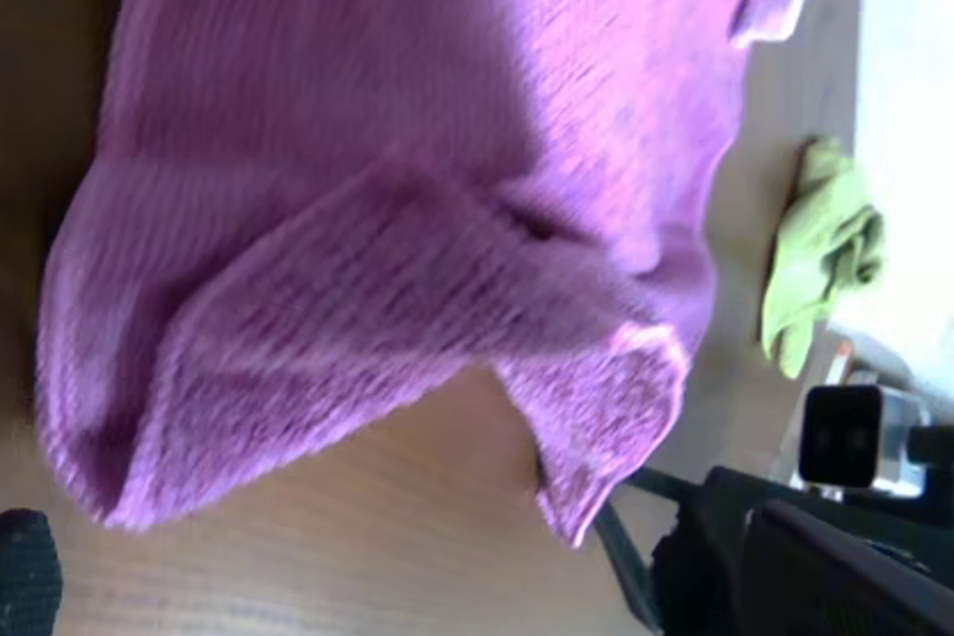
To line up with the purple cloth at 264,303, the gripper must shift left.
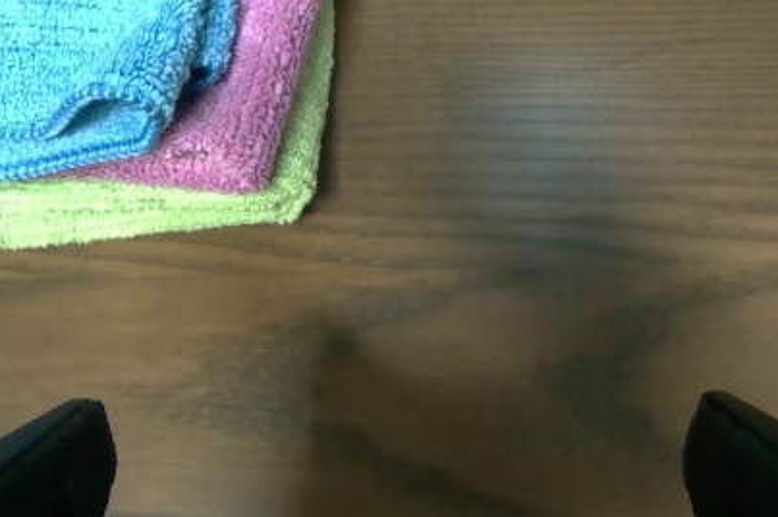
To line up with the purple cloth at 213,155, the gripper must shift left.
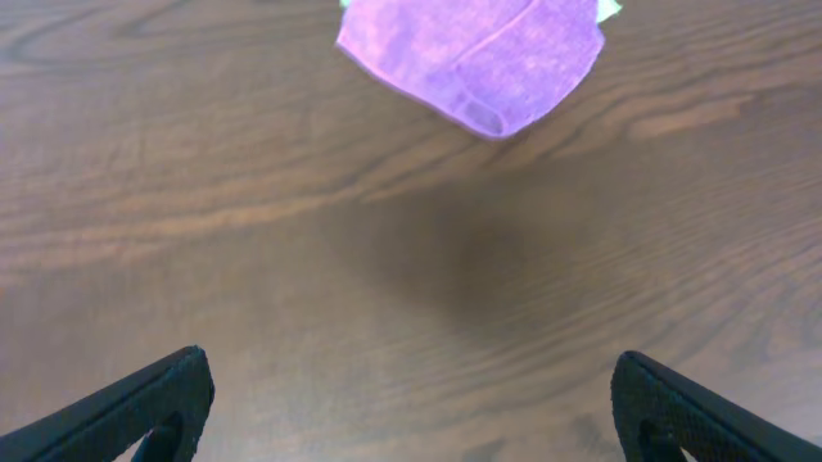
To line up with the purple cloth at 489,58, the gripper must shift right.
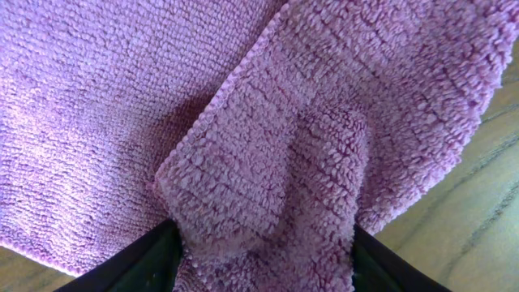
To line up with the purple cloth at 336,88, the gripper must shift right.
